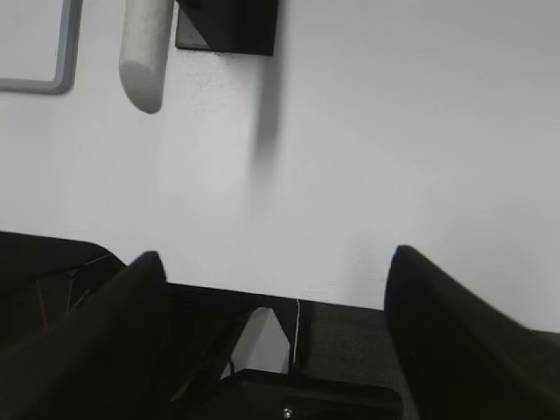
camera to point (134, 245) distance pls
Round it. The depth is 34 cm.
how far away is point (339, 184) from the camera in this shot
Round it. 33 cm, roughly.
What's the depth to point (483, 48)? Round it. That's 32 cm.
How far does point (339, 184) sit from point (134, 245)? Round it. 17 cm or so.
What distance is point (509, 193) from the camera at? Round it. I'd say 32 cm.
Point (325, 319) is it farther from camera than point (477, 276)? yes
